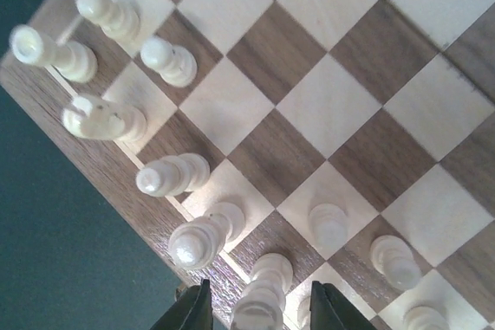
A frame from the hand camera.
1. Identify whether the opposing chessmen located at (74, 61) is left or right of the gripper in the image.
left
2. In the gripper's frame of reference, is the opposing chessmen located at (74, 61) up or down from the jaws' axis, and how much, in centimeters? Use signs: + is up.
5.6
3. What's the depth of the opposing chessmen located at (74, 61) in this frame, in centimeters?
14.2
